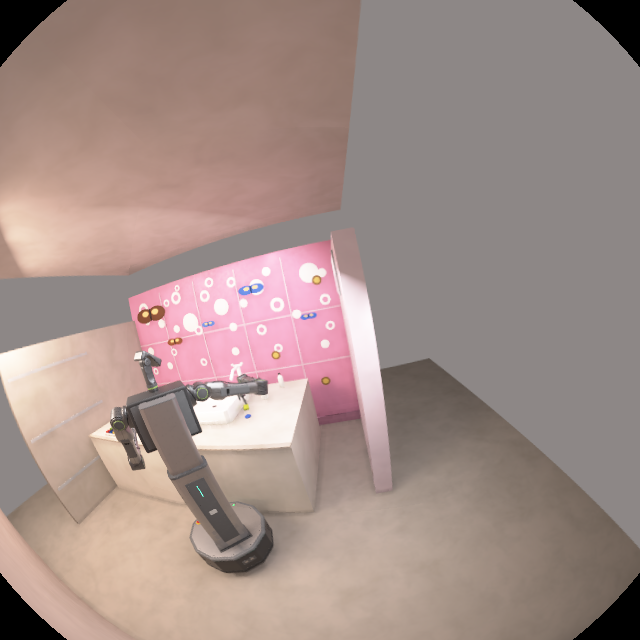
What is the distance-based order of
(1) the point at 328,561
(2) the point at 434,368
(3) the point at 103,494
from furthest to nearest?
(2) the point at 434,368 > (3) the point at 103,494 > (1) the point at 328,561

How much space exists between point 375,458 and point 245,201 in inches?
93.38

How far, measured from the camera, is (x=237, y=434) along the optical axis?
1.677 m

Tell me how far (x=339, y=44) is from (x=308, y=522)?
2.759 m

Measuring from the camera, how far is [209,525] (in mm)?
968

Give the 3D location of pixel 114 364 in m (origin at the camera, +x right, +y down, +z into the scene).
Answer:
(-2.673, 0.579, 2.377)

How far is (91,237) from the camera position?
4.583 feet

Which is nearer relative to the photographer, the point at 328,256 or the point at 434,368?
the point at 328,256

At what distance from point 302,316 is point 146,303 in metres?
2.269

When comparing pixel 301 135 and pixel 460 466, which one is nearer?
pixel 301 135

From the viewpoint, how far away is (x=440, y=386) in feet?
10.436

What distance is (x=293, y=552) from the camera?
115.9 centimetres

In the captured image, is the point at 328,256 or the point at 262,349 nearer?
the point at 328,256

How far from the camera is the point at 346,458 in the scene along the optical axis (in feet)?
7.194

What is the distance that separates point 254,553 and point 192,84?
243.5 cm

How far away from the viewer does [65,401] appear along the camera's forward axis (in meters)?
1.481

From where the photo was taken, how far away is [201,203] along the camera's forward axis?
1.720m

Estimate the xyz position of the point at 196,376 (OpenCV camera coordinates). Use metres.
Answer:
(-1.668, 0.763, 2.976)

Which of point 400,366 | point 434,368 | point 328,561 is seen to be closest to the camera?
point 328,561

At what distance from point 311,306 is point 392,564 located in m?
2.543

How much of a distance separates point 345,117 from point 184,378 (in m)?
3.415

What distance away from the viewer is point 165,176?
44.86 inches

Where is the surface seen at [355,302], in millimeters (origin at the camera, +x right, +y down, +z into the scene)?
(208, -103, 1431)
